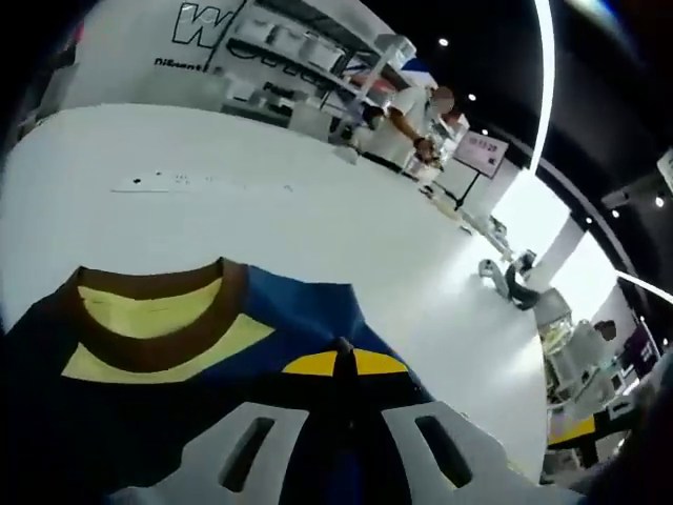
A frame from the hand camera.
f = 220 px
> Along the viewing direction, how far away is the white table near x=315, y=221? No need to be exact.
290mm
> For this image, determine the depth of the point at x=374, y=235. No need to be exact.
353mm
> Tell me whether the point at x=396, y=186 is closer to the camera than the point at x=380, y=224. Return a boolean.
false
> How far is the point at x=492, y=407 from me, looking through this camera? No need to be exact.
162mm
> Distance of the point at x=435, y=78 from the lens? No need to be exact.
2907mm
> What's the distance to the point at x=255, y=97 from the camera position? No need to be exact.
1635mm
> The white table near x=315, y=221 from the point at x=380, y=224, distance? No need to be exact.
156mm
